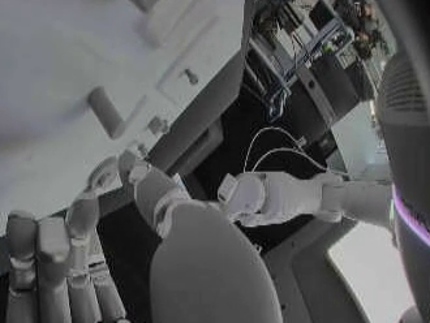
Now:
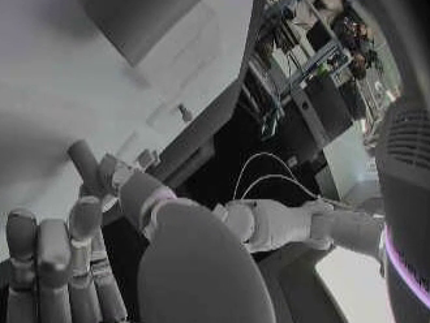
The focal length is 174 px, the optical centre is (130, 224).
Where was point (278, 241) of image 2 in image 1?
[289, 212]
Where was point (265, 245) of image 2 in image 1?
[276, 216]
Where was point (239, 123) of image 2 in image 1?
[246, 105]
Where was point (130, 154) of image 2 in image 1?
[142, 117]
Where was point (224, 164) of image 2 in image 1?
[234, 150]
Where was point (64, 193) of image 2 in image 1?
[82, 153]
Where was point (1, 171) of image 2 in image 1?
[30, 112]
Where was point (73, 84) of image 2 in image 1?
[96, 35]
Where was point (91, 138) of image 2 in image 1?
[110, 90]
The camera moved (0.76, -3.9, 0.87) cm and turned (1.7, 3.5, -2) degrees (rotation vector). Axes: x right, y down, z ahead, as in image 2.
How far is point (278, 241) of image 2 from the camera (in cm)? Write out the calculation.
In image 1: (289, 212)
Lens distortion: too large to triangulate
Depth by eye ≈ 32.9 cm
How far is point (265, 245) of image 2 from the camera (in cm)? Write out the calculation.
In image 1: (276, 216)
Lens distortion: too large to triangulate
Depth by eye ≈ 33.8 cm
